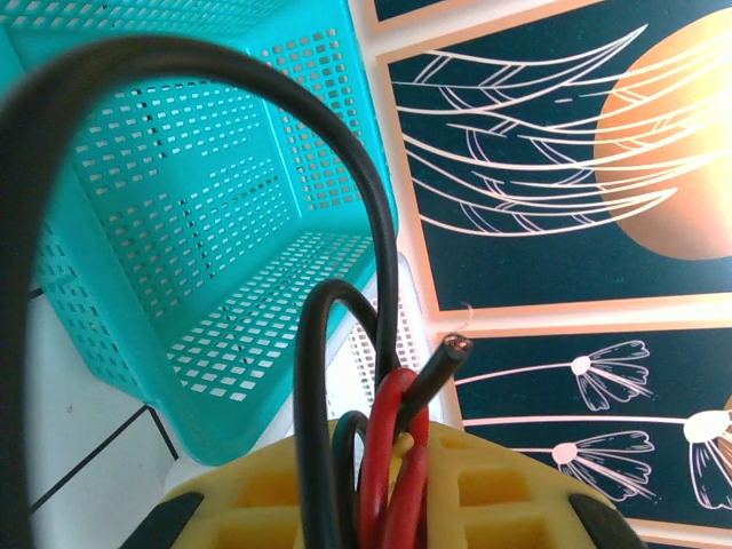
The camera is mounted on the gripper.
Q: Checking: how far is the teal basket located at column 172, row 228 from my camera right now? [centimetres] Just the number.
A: 33.5
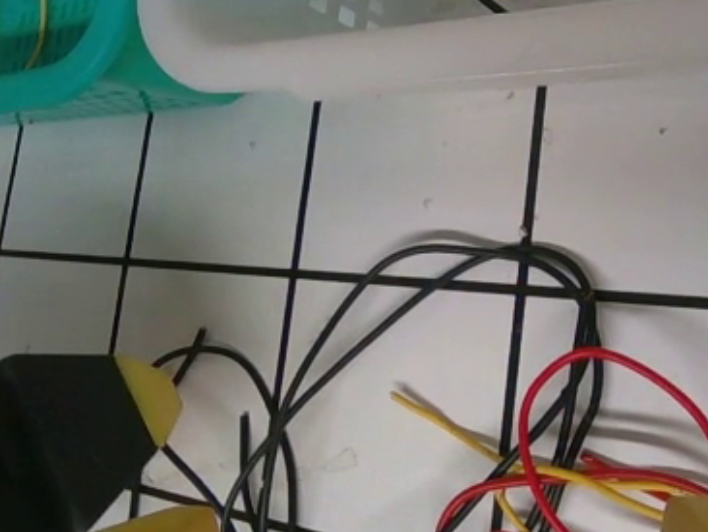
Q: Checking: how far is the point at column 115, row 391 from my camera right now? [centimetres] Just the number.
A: 25.8
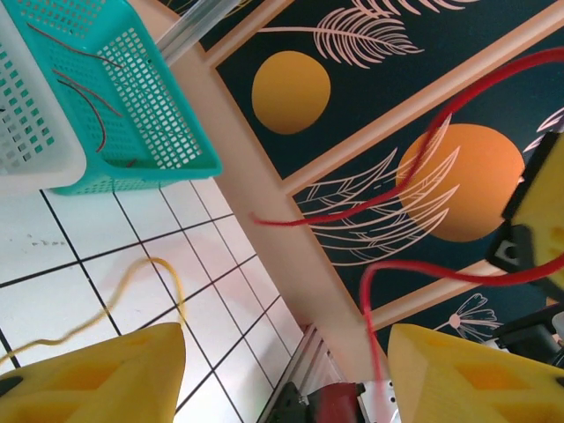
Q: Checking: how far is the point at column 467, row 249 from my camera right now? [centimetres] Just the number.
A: 68.9
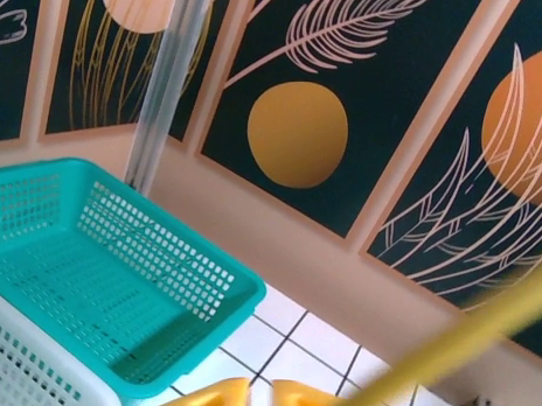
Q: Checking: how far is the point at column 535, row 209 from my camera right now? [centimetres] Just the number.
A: 65.9
